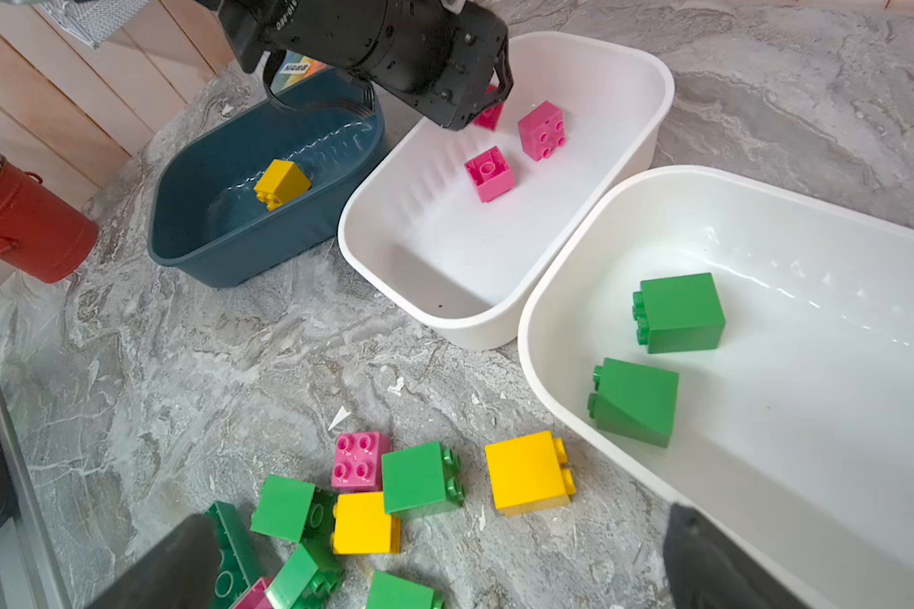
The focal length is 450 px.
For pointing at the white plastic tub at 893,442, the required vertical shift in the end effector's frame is down.
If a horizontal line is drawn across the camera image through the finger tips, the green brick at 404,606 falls below it.
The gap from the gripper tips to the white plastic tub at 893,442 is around 10.4 in.
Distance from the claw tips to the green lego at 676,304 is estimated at 8.7 in.
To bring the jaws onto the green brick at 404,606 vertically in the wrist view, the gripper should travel 7.0 in down.
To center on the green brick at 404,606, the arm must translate left.
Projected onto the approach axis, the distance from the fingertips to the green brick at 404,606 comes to 3.4 in.
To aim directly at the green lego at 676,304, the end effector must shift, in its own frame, down.
